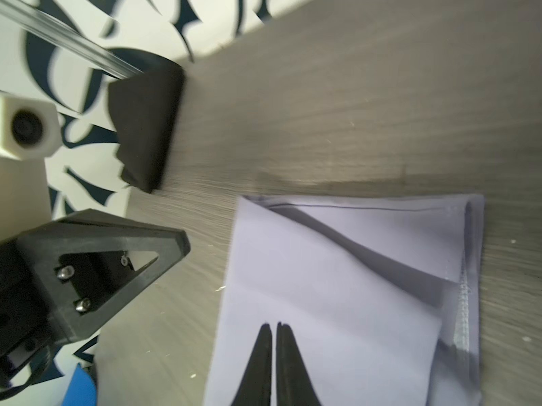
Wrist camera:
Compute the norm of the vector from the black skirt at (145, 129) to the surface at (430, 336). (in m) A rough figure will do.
roughly 0.49 metres
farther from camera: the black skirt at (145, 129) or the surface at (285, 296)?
That would be the black skirt at (145, 129).
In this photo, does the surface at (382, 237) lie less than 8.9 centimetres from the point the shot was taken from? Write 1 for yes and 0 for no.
0
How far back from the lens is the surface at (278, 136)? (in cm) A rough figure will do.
Looks like 26 centimetres.
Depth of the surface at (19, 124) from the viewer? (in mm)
I'd say 131 millimetres.
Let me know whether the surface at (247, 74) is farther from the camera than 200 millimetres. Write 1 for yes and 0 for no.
1
